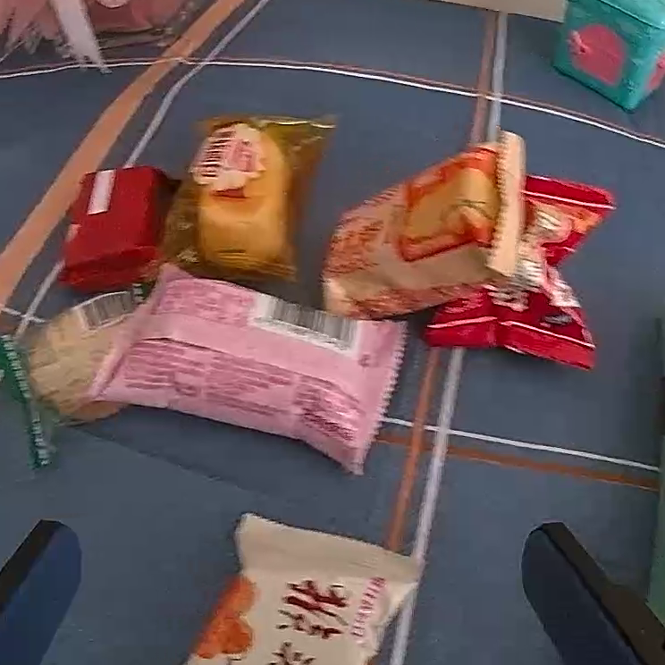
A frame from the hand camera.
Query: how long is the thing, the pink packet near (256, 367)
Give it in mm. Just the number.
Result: 100
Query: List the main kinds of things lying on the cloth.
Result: Wrapped snack packets, a teal container
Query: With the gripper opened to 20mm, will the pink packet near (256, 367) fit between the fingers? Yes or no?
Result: No
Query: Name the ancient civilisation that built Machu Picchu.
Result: Machu Picchu was built by the Inca.
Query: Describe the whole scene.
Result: Several wrapped snacks in different colours are scattered over a blue cloth with white and orange-brown lines. A teal container with pink decoration sits in the far right corner, and something pink is in the far left corner. Two dark gripper tips show at the lower left and right edges.
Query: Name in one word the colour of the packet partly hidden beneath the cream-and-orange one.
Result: Red
